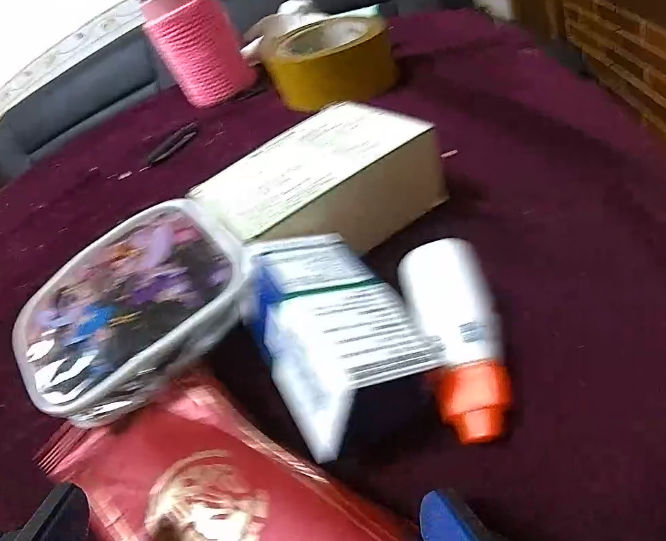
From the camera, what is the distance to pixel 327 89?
0.328 metres

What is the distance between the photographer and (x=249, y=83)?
1.401 ft

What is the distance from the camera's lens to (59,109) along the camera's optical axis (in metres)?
1.253

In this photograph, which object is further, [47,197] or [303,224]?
[47,197]

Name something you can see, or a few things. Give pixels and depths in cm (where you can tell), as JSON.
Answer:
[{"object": "pink knit-covered flask", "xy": [197, 44], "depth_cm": 38.1}, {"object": "orange cap", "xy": [475, 395], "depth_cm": 11.9}, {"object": "tape roll", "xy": [328, 65], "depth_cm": 31.0}, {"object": "clear printed pouch", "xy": [128, 320]}]

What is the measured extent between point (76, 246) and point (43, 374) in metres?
0.217

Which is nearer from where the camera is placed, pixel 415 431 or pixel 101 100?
pixel 415 431

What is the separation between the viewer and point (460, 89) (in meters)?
0.304

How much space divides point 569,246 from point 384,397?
4.78 inches

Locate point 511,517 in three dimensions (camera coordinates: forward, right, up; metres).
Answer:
(0.105, 0.058, -0.069)

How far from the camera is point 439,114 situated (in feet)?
0.934

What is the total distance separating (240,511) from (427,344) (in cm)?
7.3

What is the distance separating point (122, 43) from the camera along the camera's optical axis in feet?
3.987

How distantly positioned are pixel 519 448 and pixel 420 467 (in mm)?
34

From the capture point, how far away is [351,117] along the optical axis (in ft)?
0.705

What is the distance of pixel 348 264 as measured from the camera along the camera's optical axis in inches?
5.91

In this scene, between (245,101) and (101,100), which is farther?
(101,100)

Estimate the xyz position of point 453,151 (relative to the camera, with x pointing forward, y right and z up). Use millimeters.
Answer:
(246, 74, 74)
